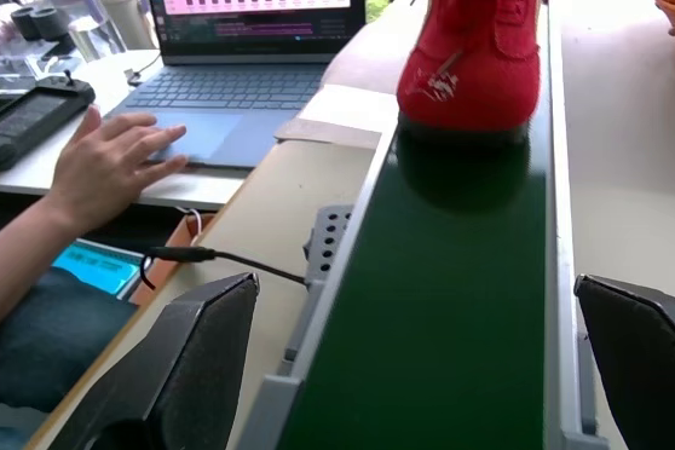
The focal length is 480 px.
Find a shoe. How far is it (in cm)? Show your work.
Pixel: (471, 63)
Opposite edges: (411, 52), (538, 62)
Size in pixels = √((538 - 411)² + (62 - 52)²) = 127 px
Real size ≈ 5.7 cm
Distance from the camera = focal length × real size / size in pixels = 480 × 5.7 / 127 = 21.5 cm
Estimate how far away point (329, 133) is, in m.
0.398
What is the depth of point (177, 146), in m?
0.587
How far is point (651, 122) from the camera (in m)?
0.356
